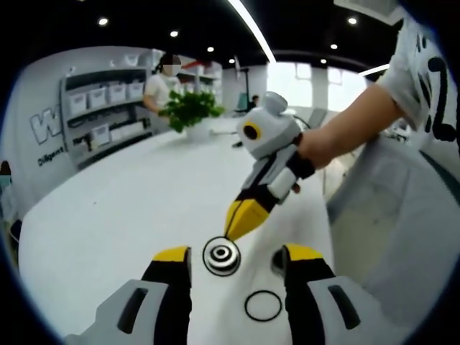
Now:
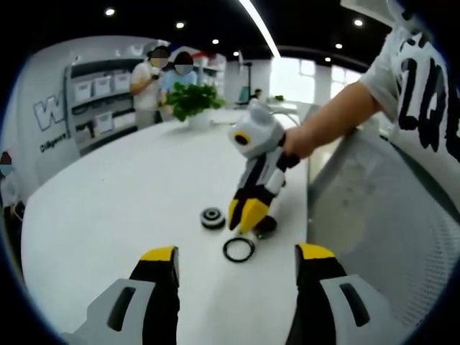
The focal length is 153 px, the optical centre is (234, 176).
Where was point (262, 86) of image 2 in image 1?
[259, 92]
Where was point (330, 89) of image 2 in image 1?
[327, 91]
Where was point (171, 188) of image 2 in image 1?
[169, 215]
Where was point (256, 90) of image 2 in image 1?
[253, 97]
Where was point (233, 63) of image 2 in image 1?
[230, 70]
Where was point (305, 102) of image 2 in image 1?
[305, 106]
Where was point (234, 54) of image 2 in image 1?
[230, 61]
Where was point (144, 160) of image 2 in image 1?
[138, 178]
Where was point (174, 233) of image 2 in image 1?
hidden
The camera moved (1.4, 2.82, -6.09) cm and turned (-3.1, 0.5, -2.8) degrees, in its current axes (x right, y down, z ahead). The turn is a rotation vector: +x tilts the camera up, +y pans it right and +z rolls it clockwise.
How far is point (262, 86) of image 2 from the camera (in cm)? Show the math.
Match in image 1: (259, 92)
Lens distortion: too large to triangulate
Depth ~ 448.5 cm
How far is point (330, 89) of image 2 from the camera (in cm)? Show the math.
Match in image 1: (327, 91)
Lens distortion: too large to triangulate
Depth ~ 371.2 cm
